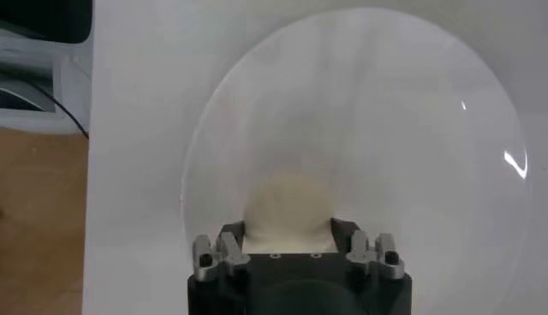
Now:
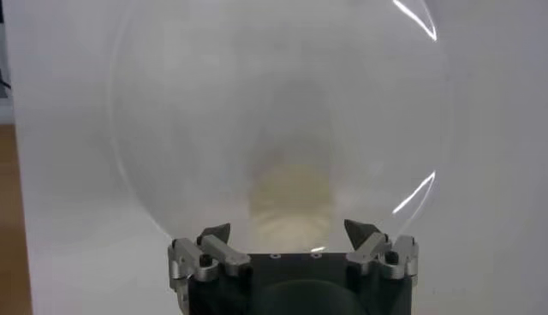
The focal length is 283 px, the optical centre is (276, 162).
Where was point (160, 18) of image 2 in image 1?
[244, 101]
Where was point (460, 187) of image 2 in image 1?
[529, 287]
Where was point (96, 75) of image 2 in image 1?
[171, 149]
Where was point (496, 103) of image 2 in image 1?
out of view
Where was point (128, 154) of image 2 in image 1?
[196, 235]
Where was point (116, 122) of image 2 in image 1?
[187, 203]
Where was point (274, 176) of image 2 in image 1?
hidden
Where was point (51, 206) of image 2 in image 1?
[111, 278]
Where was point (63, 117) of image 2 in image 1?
[134, 189]
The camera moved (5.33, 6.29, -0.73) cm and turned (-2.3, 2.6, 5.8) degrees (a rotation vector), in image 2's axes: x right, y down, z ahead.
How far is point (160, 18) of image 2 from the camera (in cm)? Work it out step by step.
Same point in image 1: (244, 101)
Lens distortion: small
Without the rotation = (244, 101) rotated by (2.3, -2.6, -5.8) degrees = (224, 93)
Shift in y = 93 - 18 = 75 px
Pixels from centre = 93 - 162 = -69 px
Depth = (focal length * move down - pixels from centre * move ahead) / shift = (283 * 6.29 - (-69) * (-0.73)) / 75 = (1780.07 - 50.37) / 75 = 1729.7 / 75 = 23.1 cm
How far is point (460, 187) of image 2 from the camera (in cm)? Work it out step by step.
Same point in image 1: (529, 287)
Lens distortion: small
Without the rotation = (529, 287) rotated by (2.3, -2.6, -5.8) degrees = (513, 245)
Shift in y = 245 - 187 = 58 px
Pixels from centre = 245 - 162 = 83 px
Depth = (focal length * move down - pixels from centre * move ahead) / shift = (283 * 6.29 - 83 * (-0.73)) / 58 = (1780.07 - (-60.59)) / 58 = 1840.66 / 58 = 31.7 cm
